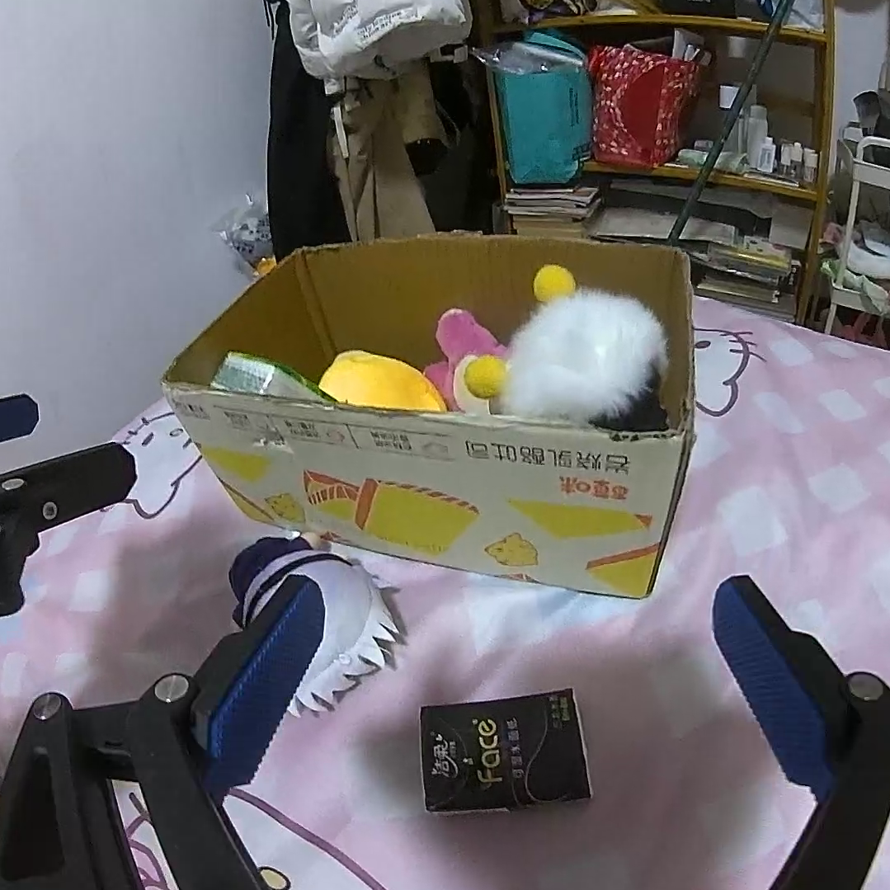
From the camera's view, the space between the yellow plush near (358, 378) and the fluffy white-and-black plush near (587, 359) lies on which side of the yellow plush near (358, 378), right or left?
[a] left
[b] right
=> b
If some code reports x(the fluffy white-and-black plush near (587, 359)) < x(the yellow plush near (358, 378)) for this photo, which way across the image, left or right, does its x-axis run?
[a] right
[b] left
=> b
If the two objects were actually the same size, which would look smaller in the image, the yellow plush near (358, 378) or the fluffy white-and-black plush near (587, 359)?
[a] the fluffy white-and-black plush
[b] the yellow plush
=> b
